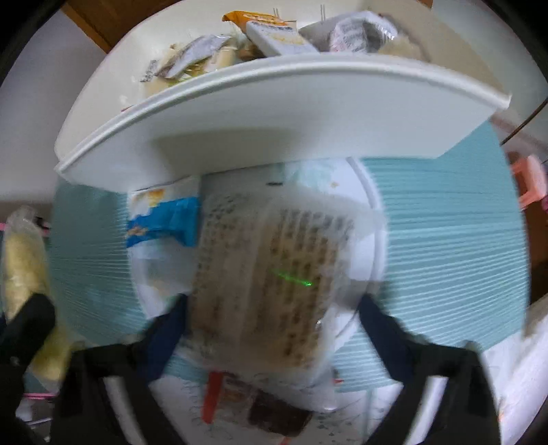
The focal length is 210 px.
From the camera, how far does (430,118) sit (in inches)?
2.55

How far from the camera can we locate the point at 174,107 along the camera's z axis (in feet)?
0.20

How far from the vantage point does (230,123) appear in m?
0.08

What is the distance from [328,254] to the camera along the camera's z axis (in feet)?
0.29

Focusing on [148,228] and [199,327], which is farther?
[148,228]

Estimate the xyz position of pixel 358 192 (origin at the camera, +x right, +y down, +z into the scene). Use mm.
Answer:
(53, -27, 124)

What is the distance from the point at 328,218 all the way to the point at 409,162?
0.09m

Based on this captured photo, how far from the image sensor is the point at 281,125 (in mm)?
82

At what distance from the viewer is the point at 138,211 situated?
152mm

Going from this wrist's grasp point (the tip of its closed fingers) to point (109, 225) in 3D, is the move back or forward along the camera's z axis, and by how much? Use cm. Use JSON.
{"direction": "forward", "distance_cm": 3.0}

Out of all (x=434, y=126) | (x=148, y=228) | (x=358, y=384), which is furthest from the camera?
(x=148, y=228)

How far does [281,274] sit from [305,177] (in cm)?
6.9

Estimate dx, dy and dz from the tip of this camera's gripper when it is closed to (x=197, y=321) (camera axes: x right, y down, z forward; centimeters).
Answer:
(-4.2, 0.8, -3.1)

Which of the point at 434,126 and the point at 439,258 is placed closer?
the point at 434,126

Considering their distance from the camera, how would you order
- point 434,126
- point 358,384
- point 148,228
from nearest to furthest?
point 434,126 < point 358,384 < point 148,228

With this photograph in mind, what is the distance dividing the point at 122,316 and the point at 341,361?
183mm

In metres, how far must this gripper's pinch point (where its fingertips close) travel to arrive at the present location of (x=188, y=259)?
0.06

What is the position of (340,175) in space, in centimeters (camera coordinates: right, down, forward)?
(4.3, -3.9, 12.7)

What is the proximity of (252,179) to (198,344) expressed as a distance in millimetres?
106

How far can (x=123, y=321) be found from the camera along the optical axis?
5.58 inches

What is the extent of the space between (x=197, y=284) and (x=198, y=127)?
76mm

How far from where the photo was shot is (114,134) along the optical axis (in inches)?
2.54

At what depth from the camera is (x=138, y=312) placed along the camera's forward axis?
13.9 cm

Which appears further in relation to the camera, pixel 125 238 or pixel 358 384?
pixel 125 238

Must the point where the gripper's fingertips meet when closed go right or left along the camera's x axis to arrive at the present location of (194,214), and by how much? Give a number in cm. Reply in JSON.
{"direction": "left", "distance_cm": 5.1}

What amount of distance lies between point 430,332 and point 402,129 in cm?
12.7

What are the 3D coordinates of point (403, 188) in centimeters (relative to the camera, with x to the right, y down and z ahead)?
(8.7, -3.2, 11.8)
